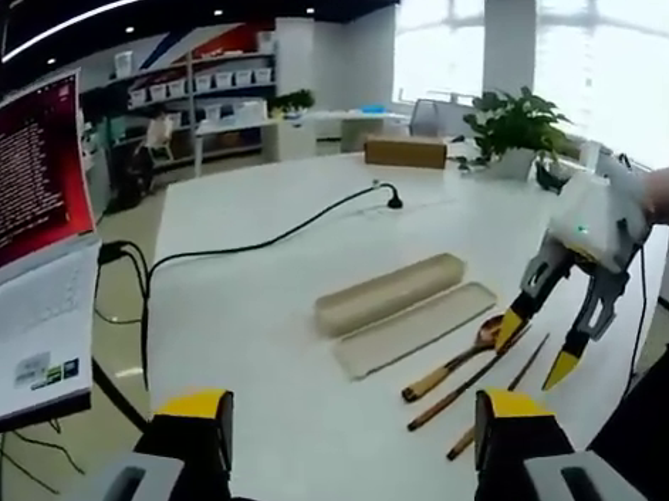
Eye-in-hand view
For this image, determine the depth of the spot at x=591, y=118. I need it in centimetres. About 157.6 centimetres from the camera.
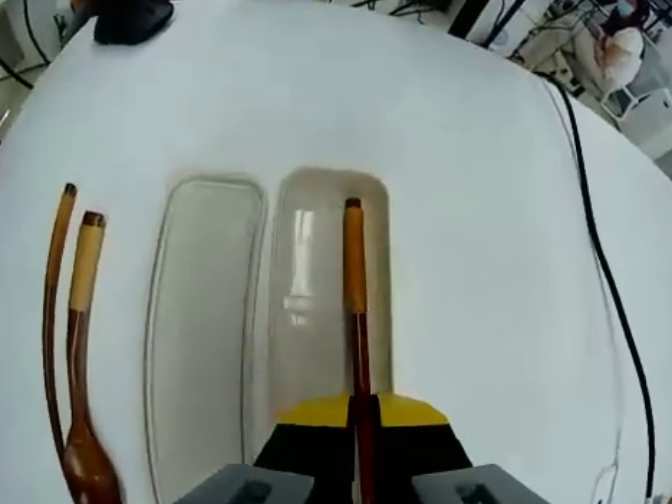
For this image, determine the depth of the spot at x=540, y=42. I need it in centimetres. About 123.2 centimetres from the camera.
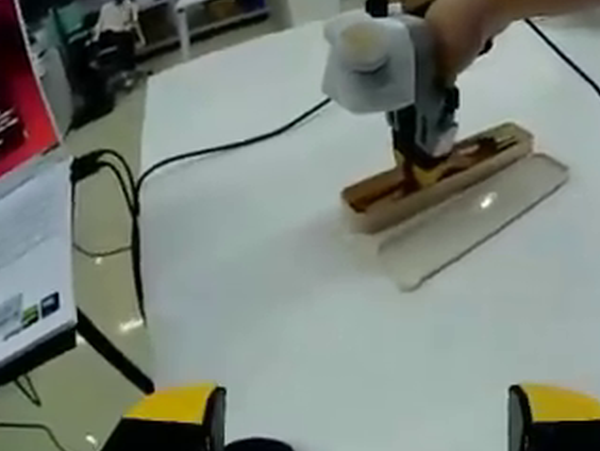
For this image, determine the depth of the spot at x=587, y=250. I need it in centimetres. About 28.8 centimetres from the camera.
